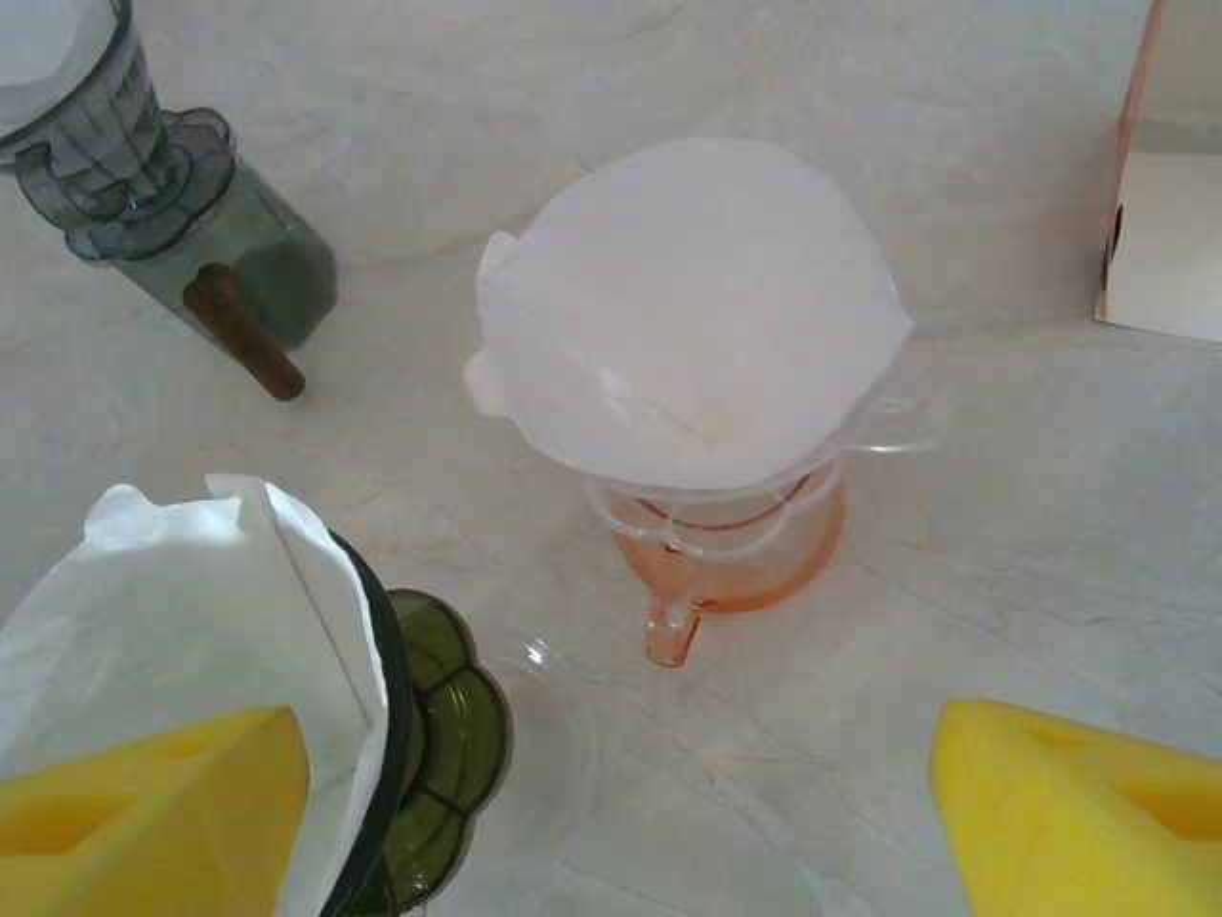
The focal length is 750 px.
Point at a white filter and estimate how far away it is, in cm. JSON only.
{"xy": [686, 323], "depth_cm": 21.6}
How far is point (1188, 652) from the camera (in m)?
0.291
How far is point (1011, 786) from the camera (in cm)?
7.7
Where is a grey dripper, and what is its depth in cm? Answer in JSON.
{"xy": [134, 153], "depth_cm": 31.3}
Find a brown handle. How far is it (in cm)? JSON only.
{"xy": [239, 329], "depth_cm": 35.9}
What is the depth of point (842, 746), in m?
0.303
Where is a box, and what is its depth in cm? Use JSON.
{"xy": [1165, 230], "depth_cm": 35.3}
